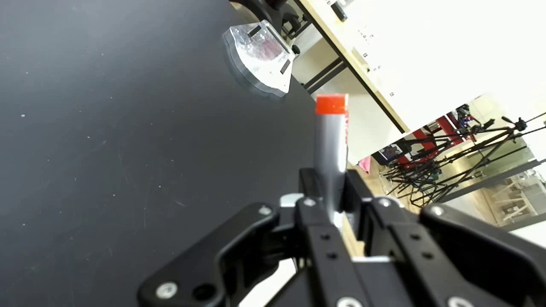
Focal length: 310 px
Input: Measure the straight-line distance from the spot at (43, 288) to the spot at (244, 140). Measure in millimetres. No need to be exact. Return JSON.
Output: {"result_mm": 350}
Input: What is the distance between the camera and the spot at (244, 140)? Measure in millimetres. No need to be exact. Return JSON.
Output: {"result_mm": 547}
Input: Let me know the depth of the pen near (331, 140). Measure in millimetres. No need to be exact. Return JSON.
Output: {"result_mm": 154}
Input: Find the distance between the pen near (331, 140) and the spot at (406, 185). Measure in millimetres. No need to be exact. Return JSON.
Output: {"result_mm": 3485}
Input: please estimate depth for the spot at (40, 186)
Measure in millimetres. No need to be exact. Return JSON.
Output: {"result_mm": 286}
